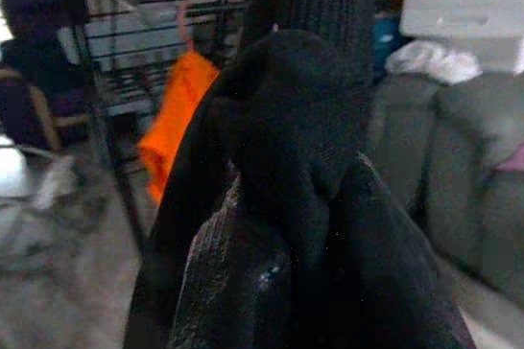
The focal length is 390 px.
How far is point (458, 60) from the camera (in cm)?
103.6
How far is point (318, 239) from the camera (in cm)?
6.1
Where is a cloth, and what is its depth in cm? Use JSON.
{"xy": [194, 74], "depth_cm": 66.4}
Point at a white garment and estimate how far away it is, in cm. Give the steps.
Pixel: (450, 65)
Edge pixels: (392, 53), (482, 71)
Size in the image = √((482 − 392)² + (71 − 53)²) = 92 px
Real size ≈ 24.9 cm
Distance from the camera = focal length × real size ÷ size in the image = 390 × 24.9 ÷ 92 = 105.6 cm
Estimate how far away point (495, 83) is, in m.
1.010
